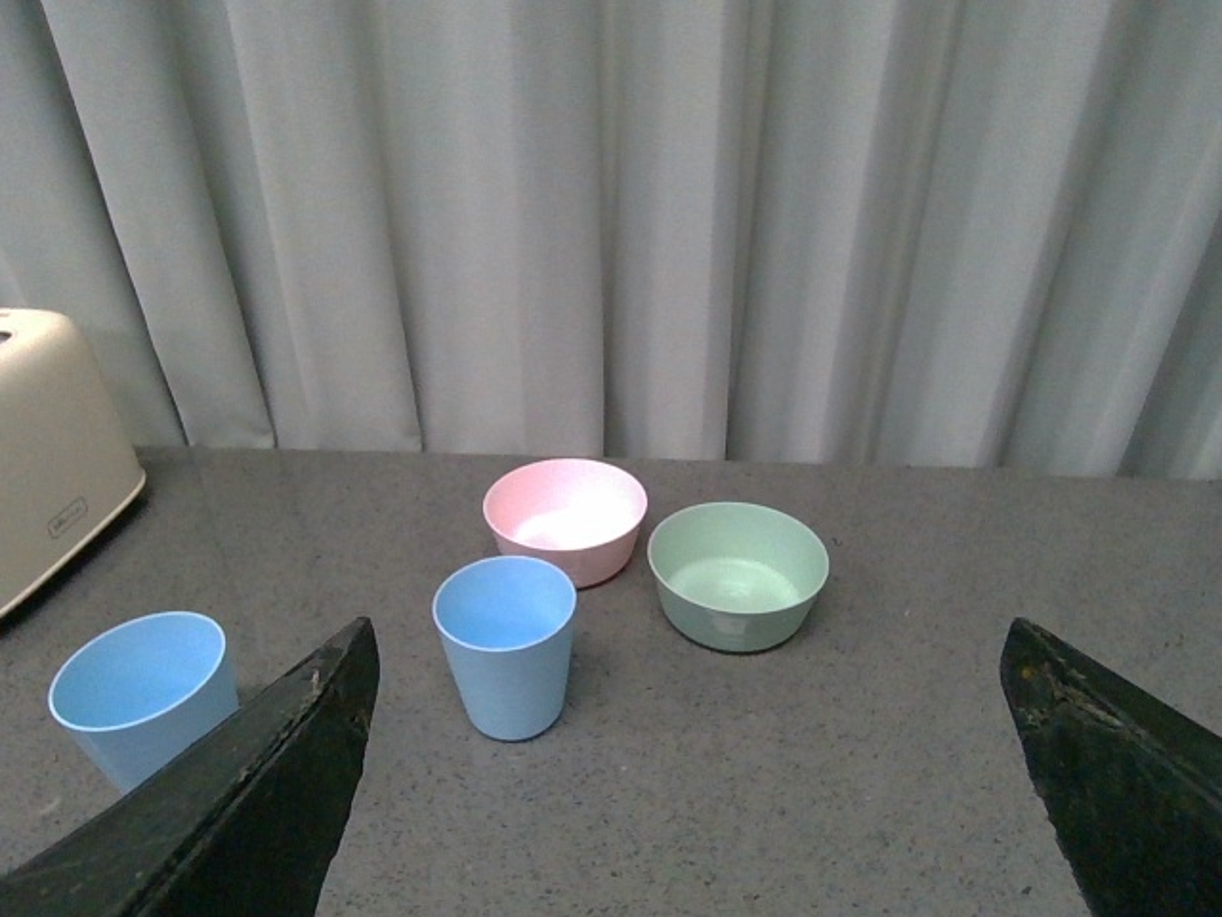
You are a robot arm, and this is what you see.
Input: If the toaster at x=69, y=469 shifted slightly left in the frame, would the horizontal distance between the toaster at x=69, y=469 and the blue cup at x=503, y=612 shrink?
Output: no
Input: If I tell you to grab whichever is farther left in the image, which do you take, the toaster at x=69, y=469 or the blue cup at x=503, y=612?
Output: the toaster
